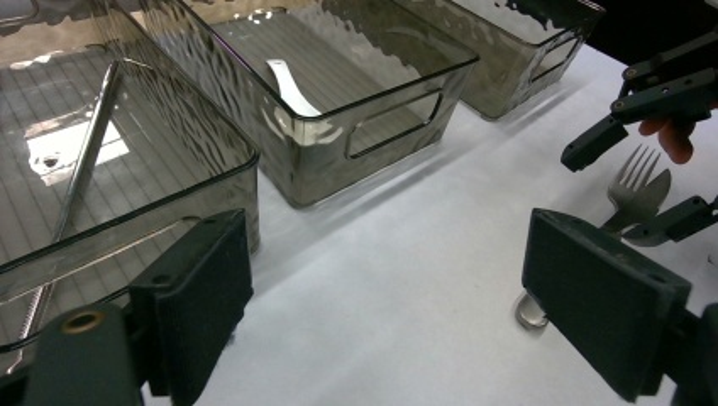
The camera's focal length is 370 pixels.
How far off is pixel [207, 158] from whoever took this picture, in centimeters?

About 22.6 centimeters.

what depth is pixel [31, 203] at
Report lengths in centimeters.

About 21.1 centimeters.

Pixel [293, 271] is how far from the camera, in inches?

About 8.4 inches.

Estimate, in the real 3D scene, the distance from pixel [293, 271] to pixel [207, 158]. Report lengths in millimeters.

About 89 millimeters.

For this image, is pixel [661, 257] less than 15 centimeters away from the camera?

No.

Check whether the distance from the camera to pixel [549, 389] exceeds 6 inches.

Yes.

